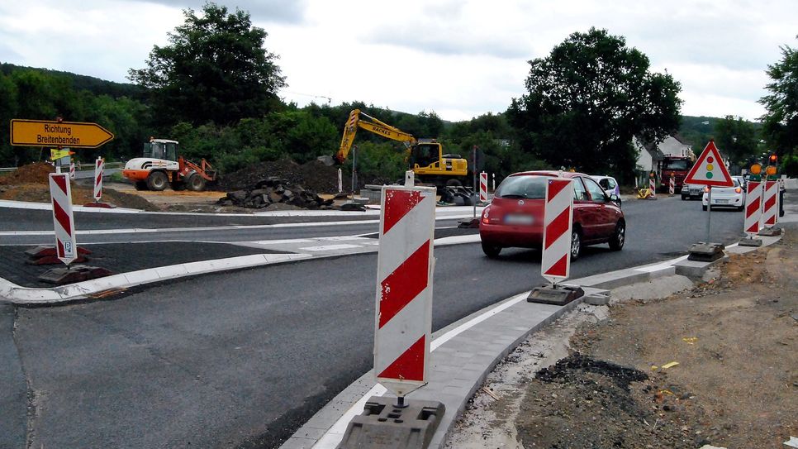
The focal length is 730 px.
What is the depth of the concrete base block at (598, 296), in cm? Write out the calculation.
Opposite edges: (583, 297), (610, 297)
Actual span: about 32.9 cm
Apparent span = 610 - 583 = 27 px
Distance = focal length * actual span / apparent span = 730 * 32.9 / 27 = 889.5 cm
